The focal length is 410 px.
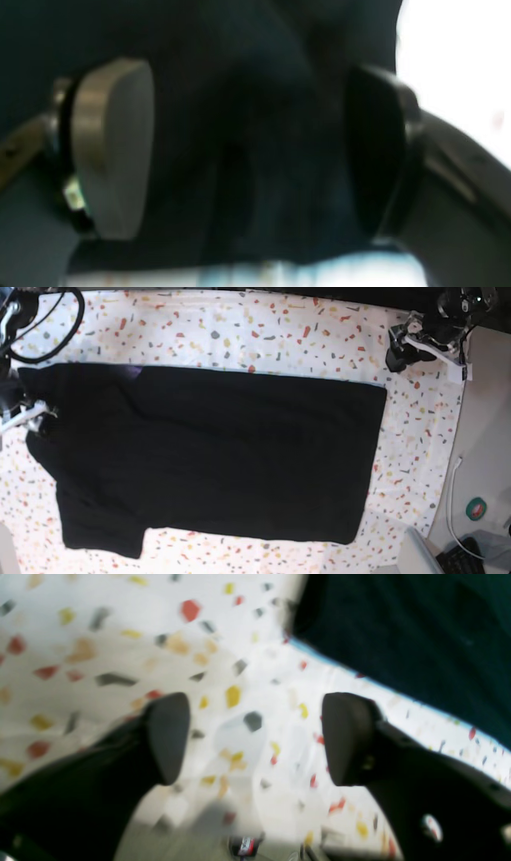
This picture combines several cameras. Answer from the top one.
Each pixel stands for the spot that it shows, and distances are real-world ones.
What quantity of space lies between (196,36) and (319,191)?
0.09 metres

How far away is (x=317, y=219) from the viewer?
0.19m

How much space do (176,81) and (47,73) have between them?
0.215 feet

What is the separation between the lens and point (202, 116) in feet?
0.62

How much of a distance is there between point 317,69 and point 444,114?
0.249 feet

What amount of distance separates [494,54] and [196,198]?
0.548 ft

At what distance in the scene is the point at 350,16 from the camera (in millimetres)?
186

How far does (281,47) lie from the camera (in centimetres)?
18.7

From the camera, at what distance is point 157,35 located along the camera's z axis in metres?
0.19

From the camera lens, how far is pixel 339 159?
0.19 meters

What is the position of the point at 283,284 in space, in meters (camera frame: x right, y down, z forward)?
(0.015, 0.076, 0.225)

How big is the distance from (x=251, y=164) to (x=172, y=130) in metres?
0.04

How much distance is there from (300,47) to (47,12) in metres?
0.12

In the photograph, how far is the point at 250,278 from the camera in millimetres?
225

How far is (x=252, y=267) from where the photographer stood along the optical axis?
0.718 feet

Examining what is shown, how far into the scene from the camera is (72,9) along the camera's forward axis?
19.2 centimetres

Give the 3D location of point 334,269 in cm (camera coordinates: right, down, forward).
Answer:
(4.2, 6.7, 22.2)

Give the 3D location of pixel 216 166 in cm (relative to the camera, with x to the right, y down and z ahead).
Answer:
(-1.9, 1.1, 19.4)
